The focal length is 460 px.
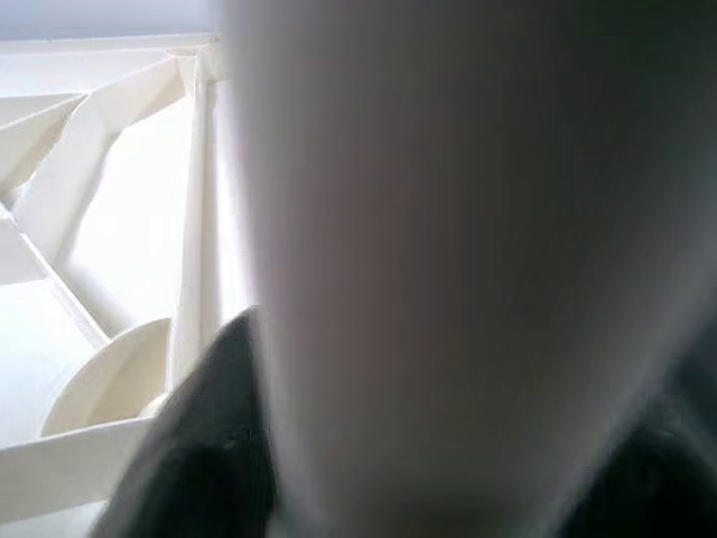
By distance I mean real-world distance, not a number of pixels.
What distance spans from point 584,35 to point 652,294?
0.042 m

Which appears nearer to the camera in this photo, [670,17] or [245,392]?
[670,17]

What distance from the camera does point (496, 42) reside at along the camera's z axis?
0.126 ft

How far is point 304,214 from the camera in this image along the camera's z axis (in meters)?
0.052

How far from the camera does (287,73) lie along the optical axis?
2.77 inches

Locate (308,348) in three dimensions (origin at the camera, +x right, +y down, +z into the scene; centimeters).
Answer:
(-0.6, 1.0, 5.4)

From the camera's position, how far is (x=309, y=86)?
61 millimetres

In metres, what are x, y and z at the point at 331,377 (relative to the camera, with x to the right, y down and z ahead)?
(-0.003, 0.013, 0.052)

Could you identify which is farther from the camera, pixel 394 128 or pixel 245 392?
pixel 245 392

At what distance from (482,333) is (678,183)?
0.025 metres

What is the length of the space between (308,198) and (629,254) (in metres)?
0.036

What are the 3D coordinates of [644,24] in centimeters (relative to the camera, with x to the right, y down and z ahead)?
(2.5, -2.1, 3.9)

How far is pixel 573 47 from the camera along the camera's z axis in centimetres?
3.8

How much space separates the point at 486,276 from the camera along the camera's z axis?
0.046 m

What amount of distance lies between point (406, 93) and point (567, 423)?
0.156 ft

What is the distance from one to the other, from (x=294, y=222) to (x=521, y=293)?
1.06 inches

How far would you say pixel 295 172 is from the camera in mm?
61

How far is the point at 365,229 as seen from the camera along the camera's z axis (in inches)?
1.81

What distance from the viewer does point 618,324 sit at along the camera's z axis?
0.193 feet
